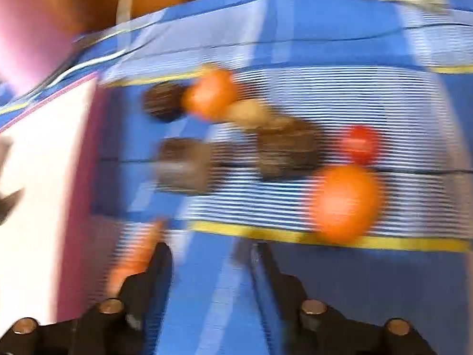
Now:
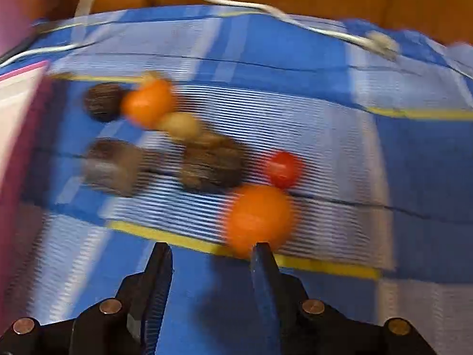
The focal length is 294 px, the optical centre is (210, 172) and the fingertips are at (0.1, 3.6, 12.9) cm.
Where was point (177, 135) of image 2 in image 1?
[247, 124]
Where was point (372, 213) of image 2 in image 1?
[455, 180]
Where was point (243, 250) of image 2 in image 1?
[330, 236]
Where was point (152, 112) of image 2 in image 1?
[215, 105]
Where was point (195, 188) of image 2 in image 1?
[274, 176]
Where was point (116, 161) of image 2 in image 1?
[186, 160]
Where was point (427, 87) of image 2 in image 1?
out of view
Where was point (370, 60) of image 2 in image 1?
[423, 18]
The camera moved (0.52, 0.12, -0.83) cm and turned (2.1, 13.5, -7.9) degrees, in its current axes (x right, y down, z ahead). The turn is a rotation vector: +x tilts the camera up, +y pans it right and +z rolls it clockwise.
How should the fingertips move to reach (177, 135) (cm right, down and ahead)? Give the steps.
Match in image 1: (247, 124)
Lens distortion: small
Without the rotation = (247, 124) rotated by (-2.1, -13.5, 7.9) degrees = (183, 136)
Parallax in x = 183 - 177 = 6 px, too small to triangulate
Estimated depth ≈ 20.6 cm
Right of the camera = (x - centre x) · depth / focal length = (177 - 210) · 20.6 / 294 = -2.3 cm
Down from the camera = (y - centre y) · depth / focal length = (135 - 172) · 20.6 / 294 = -2.6 cm
From the fingertips = (right, down, depth) - fingertips = (-2.3, -2.6, 20.6) - (0.1, 3.6, 12.9) = (-2.4, -6.2, 7.7) cm
Would closing now pinch that exact spot? no
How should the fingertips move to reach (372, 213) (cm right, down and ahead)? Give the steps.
Match in image 1: (455, 180)
Lens distortion: too large to triangulate
Estimated depth ≈ 16.9 cm
Right of the camera ≈ 10.5 cm
Down from the camera ≈ 2.7 cm
From the fingertips = (right, down, depth) - fingertips = (10.5, 2.7, 16.9) - (0.1, 3.6, 12.9) = (10.4, -0.9, 4.0) cm
Would closing now pinch that exact spot? no
